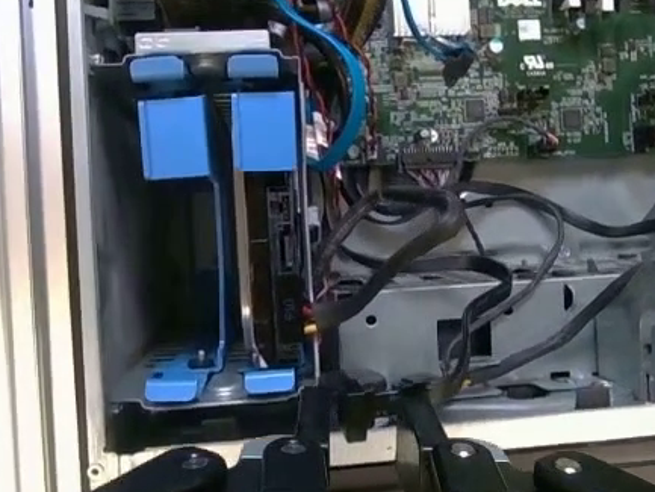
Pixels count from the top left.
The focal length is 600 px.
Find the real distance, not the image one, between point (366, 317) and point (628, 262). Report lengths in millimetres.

152 millimetres

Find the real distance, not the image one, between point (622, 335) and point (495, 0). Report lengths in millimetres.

203 millimetres

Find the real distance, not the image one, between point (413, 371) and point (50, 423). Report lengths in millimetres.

216 millimetres

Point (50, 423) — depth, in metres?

0.341 metres

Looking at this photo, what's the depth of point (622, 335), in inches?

9.8 inches

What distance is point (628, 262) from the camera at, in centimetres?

31.6 centimetres

